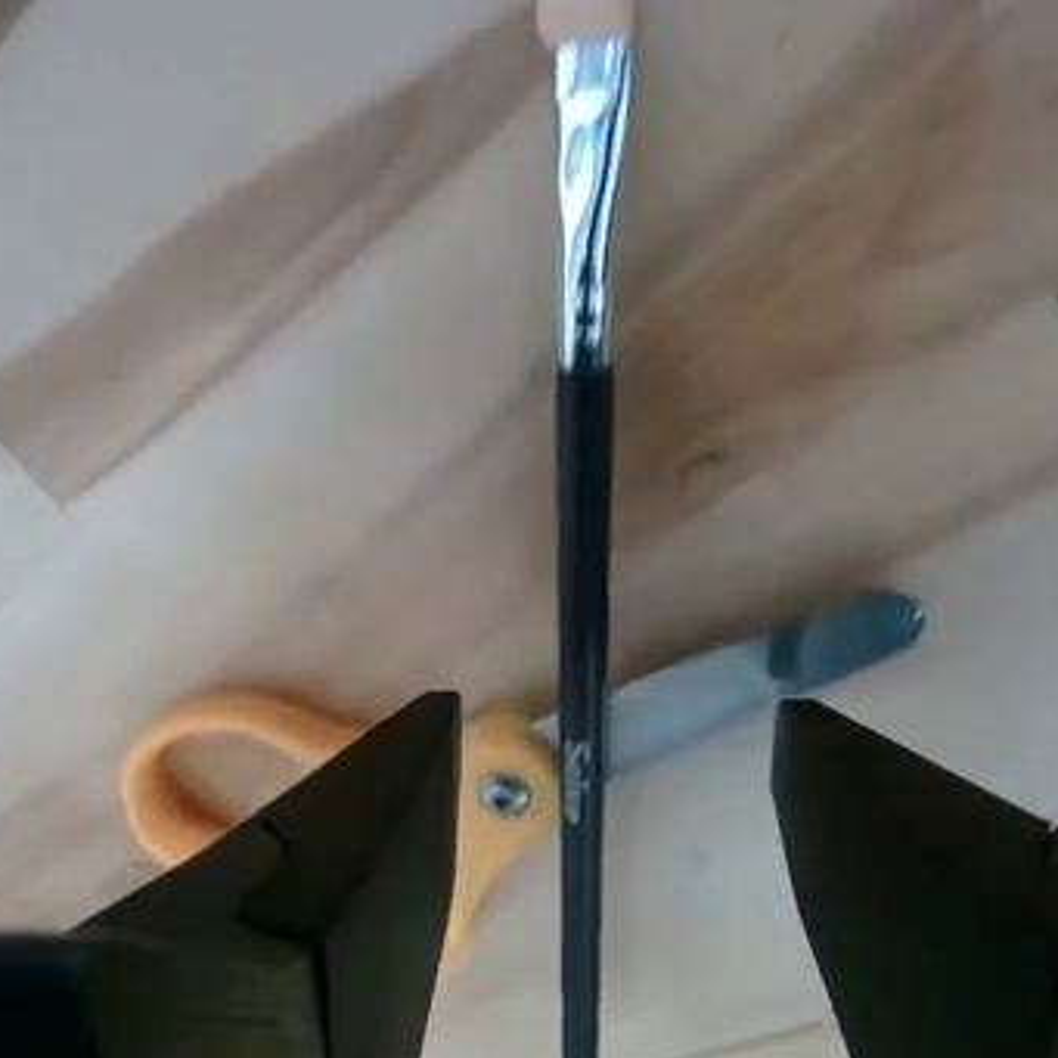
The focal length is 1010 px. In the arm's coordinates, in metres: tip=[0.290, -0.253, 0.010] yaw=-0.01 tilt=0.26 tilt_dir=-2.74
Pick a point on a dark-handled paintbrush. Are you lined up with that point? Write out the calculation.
Dark-handled paintbrush: pixel (578, 594)
Spot straight below the gripper: (646, 639)
Offset right in the image ≈ -0.008 m
Offset up in the image ≈ 0.008 m
Image right, in the arm's axes = (cos(yaw), sin(yaw)) = (cos(-0.01), sin(-0.01)) = (1.000, -0.010)
Image up, in the arm's axes = (-sin(yaw), cos(yaw)) = (0.010, 1.000)
Move = offset right · image right + offset up · image up = -0.008 · (1.000, -0.010) + 0.008 · (0.010, 1.000) = (-0.008, 0.008) m
Target = tip + move = (0.290, -0.253) + (-0.008, 0.008) = (0.282, -0.245) m
Length of the move = √((-0.008)² + 0.008²) = 0.011 m
Lined up (within 0.02 m)? 0.011 < 0.02, so yes
